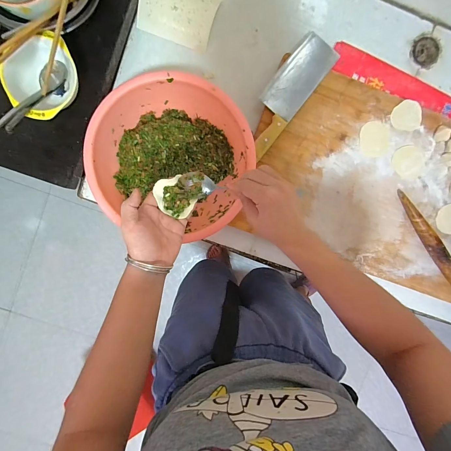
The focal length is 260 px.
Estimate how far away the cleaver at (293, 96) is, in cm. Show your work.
Endpoints: (336, 52), (255, 154)
True span ≈ 26.6 cm
Span in the image = √((336 − 255)² + (154 − 52)²) = 130 px
Distance = focal length × true span ÷ span in the image = 260 × 26.6 ÷ 130 = 53.2 cm
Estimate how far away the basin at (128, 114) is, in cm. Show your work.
Endpoints: (83, 157), (255, 157)
True span ≈ 32.8 cm
Span in the image = 255 − 83 = 172 px
Distance = focal length × true span ÷ span in the image = 260 × 32.8 ÷ 172 = 49.6 cm
